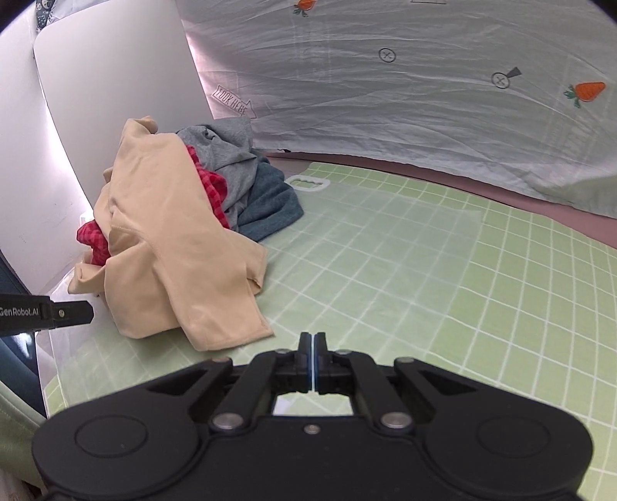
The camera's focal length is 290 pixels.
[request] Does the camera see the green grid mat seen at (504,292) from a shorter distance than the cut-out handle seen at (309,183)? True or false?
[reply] True
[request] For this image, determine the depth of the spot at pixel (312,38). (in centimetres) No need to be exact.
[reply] 42 centimetres
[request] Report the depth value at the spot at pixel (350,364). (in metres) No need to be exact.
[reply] 0.09 metres
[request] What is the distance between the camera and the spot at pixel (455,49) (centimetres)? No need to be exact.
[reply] 30 centimetres
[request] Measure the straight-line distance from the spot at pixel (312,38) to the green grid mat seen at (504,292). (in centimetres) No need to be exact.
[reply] 53 centimetres
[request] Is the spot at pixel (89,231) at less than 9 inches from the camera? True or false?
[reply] False
